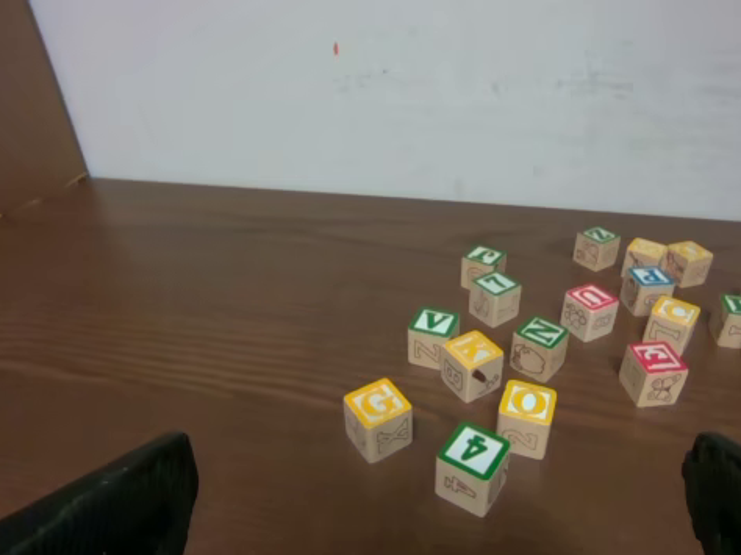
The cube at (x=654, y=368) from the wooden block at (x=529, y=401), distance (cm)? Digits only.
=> 8.9
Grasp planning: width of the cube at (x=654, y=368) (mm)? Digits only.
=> 42
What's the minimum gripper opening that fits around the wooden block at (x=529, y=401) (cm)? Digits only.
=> 2.9
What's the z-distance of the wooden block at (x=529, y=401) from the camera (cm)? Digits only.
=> 29.4
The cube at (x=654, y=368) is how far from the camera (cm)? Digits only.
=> 32.0
